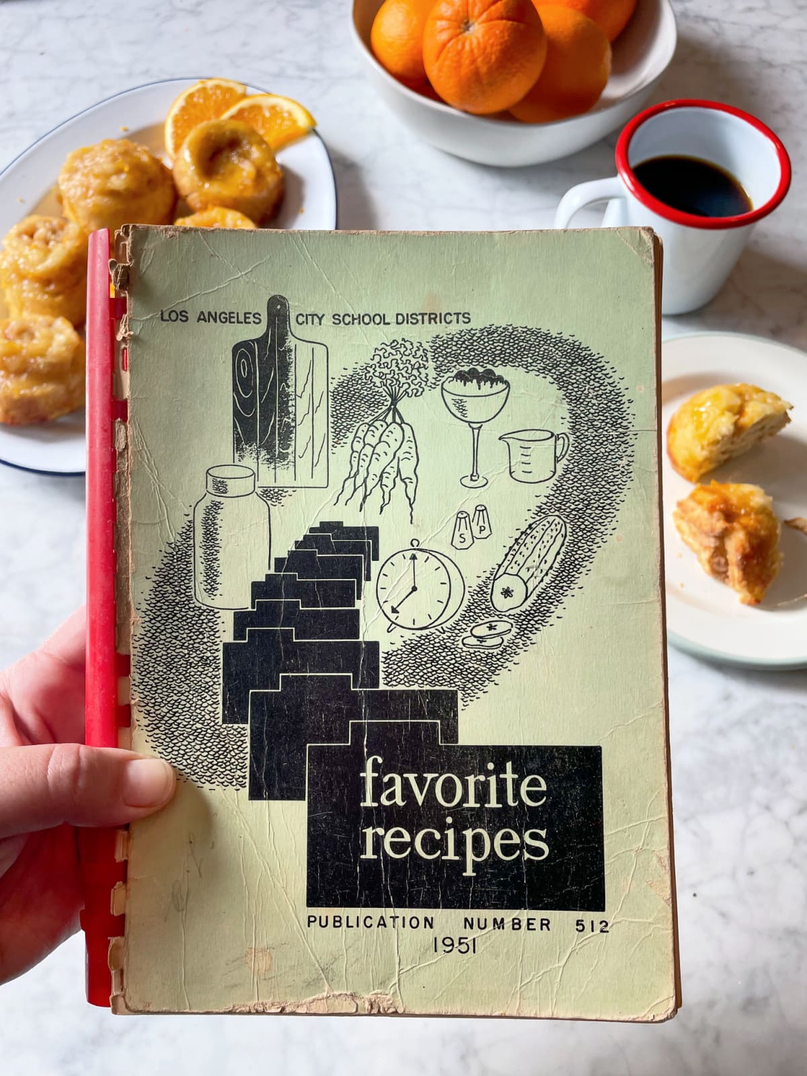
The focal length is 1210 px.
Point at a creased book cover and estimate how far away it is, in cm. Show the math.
Location: (398, 624)
Endpoints: (376, 237), (414, 1011)
Span in the image = sqrt((414 - 376)^2 + (1011 - 237)^2) = 775 px
Physical span ≈ 24.7 cm
Distance from the camera = focal length * physical span / span in the image = 1210 * 24.7 / 775 = 38.6 cm
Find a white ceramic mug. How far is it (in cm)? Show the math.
Location: (676, 227)
Endpoints: (663, 311), (738, 109)
Span in the image = sqrt((738 - 663)^2 + (311 - 109)^2) = 215 px
Physical span ≈ 9.5 cm
Distance from the camera = focal length * physical span / span in the image = 1210 * 9.5 / 215 = 53.5 cm
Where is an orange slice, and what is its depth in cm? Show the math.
Location: (274, 118)
Endpoints: (228, 109), (313, 127)
Span in the image = sqrt((313 - 228)^2 + (127 - 109)^2) = 87 px
Physical span ≈ 4.2 cm
Distance from the camera = focal length * physical span / span in the image = 1210 * 4.2 / 87 = 58.4 cm
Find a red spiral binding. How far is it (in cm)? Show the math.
Location: (100, 617)
Endpoints: (100, 1004), (105, 229)
Span in the image = sqrt((105 - 100)^2 + (1004 - 229)^2) = 775 px
Physical span ≈ 24.6 cm
Distance from the camera = focal length * physical span / span in the image = 1210 * 24.6 / 775 = 38.4 cm
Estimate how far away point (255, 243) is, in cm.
39.3
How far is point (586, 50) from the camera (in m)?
0.536
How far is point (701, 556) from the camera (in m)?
0.527
